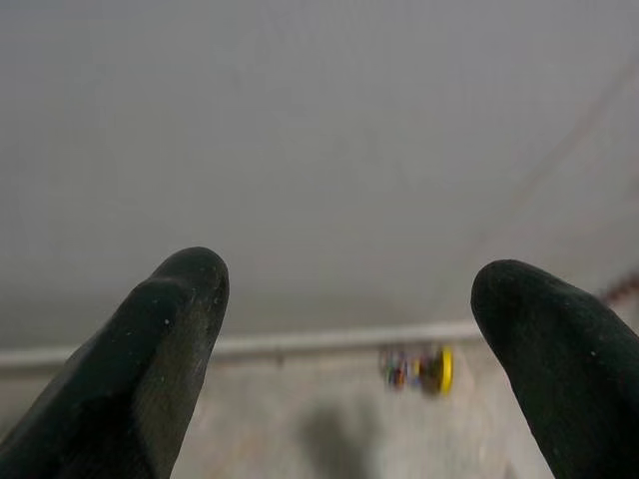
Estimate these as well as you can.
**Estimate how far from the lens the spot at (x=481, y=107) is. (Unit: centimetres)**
29.1 centimetres

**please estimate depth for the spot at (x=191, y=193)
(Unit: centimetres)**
32.6 centimetres

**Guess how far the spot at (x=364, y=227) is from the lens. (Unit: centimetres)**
40.3 centimetres

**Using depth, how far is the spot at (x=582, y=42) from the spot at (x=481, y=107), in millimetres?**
69 millimetres

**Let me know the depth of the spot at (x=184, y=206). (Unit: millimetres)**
339 millimetres

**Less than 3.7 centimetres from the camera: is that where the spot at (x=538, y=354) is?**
Nope

